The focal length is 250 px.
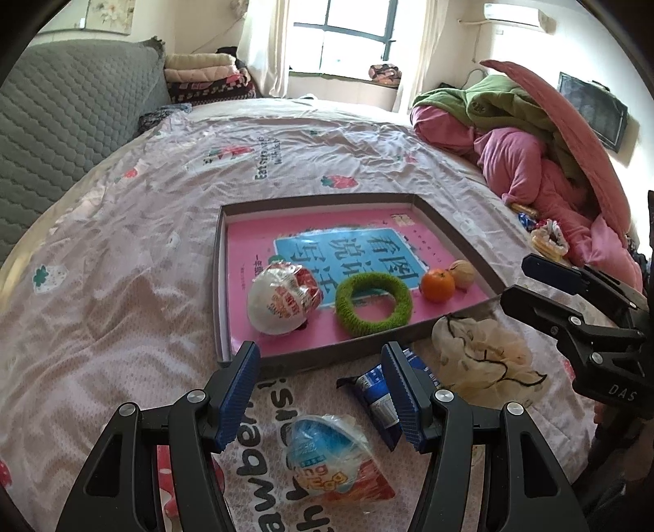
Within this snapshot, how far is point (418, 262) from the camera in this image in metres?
0.30

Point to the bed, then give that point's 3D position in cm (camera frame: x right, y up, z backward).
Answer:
(123, 254), at (-25.8, 3.4, -25.0)

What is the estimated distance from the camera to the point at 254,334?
0.21 m

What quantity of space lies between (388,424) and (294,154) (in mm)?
546

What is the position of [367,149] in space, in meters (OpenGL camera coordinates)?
(0.118, 0.350, -0.603)

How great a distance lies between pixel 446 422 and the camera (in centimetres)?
6.1

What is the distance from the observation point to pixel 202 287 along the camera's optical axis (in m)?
0.24

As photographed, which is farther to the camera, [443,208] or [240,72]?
[240,72]

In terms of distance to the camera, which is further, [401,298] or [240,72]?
[240,72]

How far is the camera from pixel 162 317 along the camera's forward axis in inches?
8.37

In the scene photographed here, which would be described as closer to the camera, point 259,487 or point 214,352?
point 259,487

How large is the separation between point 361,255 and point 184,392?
0.24 metres

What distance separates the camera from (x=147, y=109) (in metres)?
0.85

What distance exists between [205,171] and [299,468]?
49.2 cm

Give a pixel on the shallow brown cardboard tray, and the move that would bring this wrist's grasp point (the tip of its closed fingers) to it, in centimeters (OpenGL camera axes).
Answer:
[219,287], offset (-9.8, 2.9, -9.5)

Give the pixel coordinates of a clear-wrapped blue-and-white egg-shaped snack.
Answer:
(327,454)

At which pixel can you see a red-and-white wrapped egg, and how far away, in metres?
[282, 299], 0.184 metres

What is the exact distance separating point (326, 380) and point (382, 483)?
0.10 m

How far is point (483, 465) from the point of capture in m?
0.14

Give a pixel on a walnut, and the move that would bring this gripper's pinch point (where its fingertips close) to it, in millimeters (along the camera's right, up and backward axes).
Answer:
(464, 274), offset (161, 42, -125)

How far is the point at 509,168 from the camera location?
524 millimetres

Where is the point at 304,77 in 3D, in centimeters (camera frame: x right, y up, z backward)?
(-19.9, 218.8, -206.8)

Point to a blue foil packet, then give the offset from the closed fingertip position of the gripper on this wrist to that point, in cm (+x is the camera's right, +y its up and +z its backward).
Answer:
(378, 399), offset (3.9, -4.8, -2.8)
